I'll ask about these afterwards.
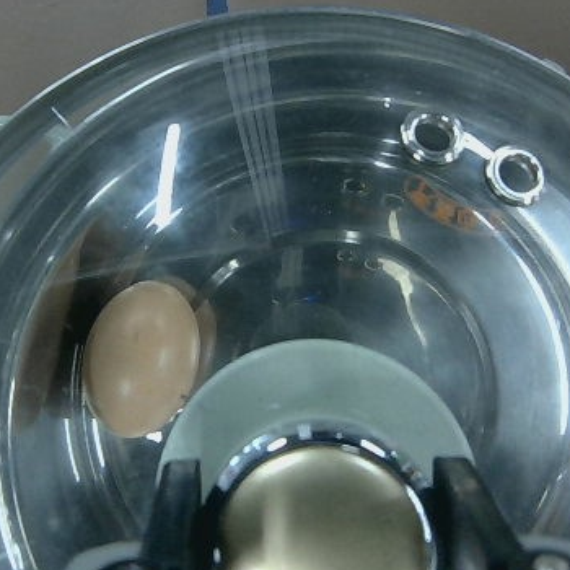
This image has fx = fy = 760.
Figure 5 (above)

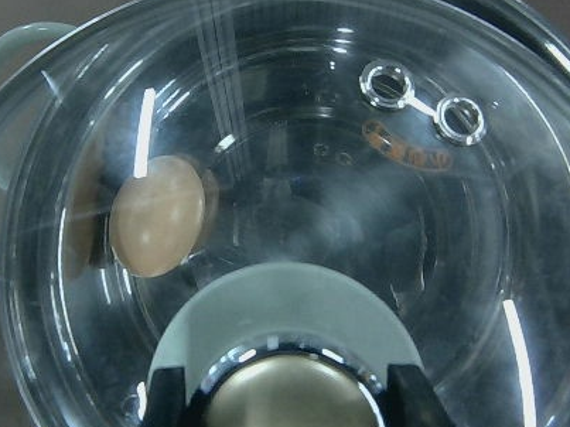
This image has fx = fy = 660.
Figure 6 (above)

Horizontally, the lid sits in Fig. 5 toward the right.
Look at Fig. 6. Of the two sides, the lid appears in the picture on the left.
